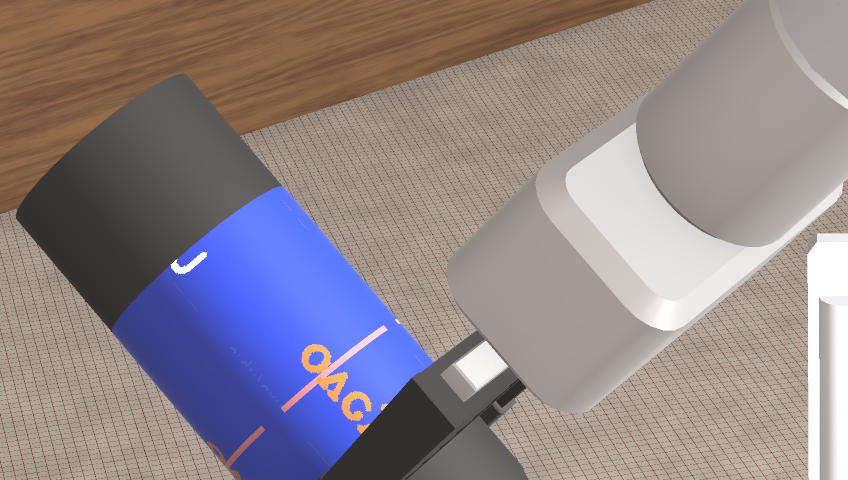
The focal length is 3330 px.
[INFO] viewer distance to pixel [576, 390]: 77.1 cm
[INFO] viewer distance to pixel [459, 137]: 427.8 cm
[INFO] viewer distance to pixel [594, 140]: 77.5 cm
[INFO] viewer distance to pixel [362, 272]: 390.2 cm
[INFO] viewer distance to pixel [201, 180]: 86.5 cm
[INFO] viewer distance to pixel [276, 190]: 87.9 cm
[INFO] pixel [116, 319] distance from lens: 87.4 cm
